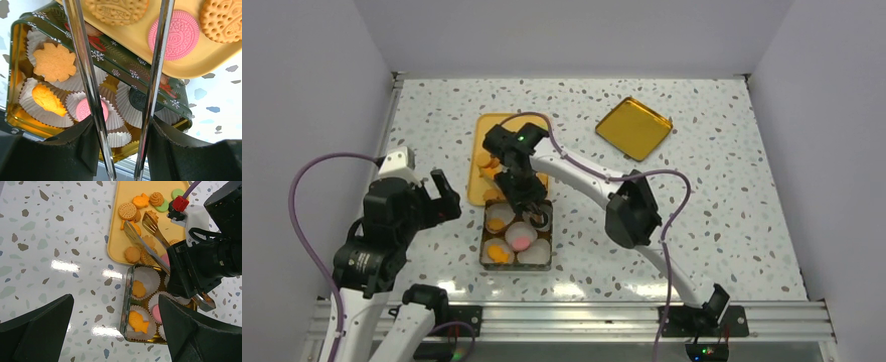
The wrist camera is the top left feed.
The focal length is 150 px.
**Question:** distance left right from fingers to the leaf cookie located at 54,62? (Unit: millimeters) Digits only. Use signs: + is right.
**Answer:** -71

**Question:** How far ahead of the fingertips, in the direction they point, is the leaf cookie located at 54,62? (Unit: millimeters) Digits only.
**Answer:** 41

